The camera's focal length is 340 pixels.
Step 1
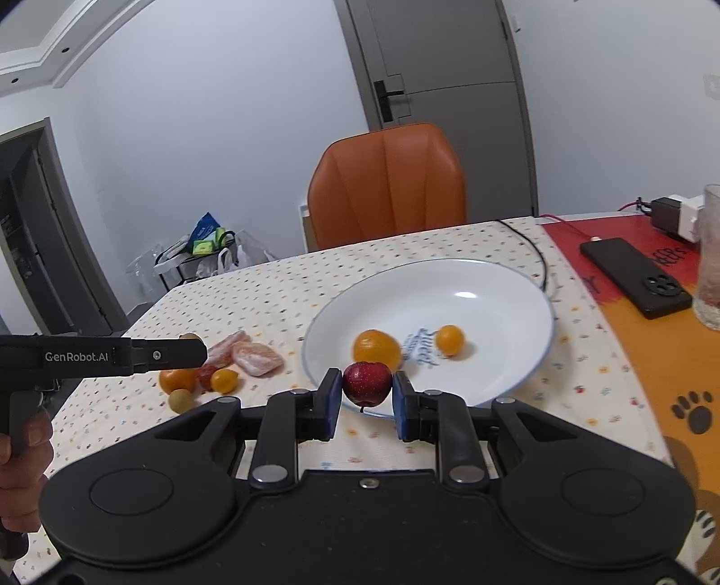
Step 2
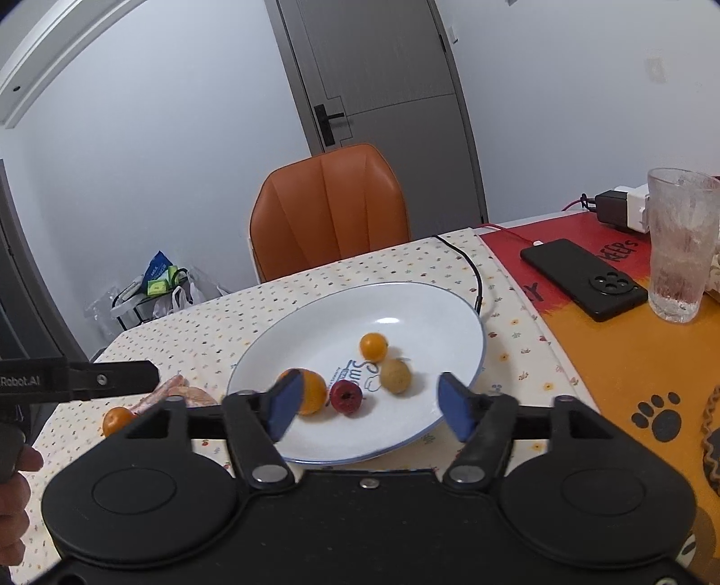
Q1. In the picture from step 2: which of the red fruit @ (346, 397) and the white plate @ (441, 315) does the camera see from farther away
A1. the white plate

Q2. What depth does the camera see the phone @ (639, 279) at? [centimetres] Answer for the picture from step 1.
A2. ~27.5 cm

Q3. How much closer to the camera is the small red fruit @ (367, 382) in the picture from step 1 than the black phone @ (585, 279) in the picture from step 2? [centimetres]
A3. 17.0 cm

